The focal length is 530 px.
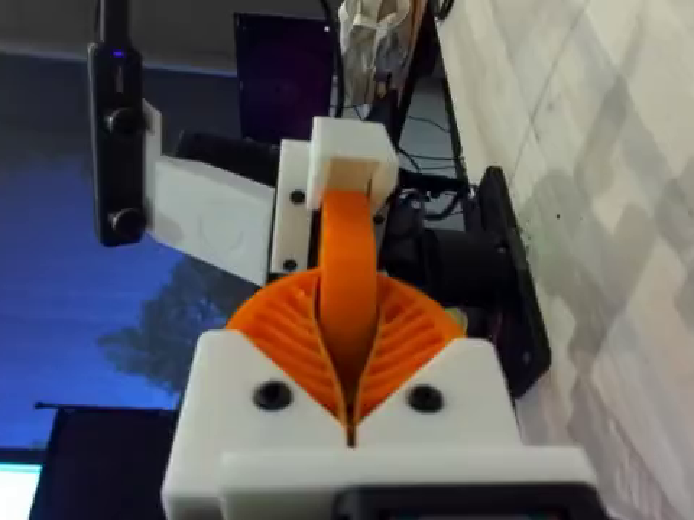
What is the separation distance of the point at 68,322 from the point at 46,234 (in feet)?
1.491

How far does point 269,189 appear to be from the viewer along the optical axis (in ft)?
1.007

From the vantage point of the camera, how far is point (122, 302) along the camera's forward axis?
2.225 metres

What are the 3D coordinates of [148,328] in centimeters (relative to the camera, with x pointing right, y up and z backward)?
(-82.6, -28.6, -218.9)

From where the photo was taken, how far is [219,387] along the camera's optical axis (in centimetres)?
14.0

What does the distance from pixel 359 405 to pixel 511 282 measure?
0.293m

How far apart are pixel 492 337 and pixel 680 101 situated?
0.234 metres

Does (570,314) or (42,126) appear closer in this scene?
(570,314)

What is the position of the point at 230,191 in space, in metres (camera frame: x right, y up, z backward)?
(-0.066, 0.039, -0.299)

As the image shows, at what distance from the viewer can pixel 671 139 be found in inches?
10.52

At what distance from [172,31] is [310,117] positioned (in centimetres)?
128.8

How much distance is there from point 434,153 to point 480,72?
1902 millimetres

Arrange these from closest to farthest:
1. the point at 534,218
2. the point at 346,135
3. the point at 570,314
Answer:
the point at 346,135, the point at 570,314, the point at 534,218

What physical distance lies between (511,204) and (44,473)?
5.384ft

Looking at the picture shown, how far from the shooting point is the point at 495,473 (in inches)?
4.34

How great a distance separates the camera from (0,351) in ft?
6.760

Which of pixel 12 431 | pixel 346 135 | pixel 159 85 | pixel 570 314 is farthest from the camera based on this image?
pixel 159 85

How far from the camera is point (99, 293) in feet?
7.321

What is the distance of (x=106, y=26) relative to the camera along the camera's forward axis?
27.8 centimetres

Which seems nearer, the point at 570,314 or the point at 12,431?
the point at 570,314

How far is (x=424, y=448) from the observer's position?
117 millimetres

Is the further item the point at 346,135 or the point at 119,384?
the point at 119,384

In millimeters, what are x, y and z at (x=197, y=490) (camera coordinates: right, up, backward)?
(-32, -50, -114)
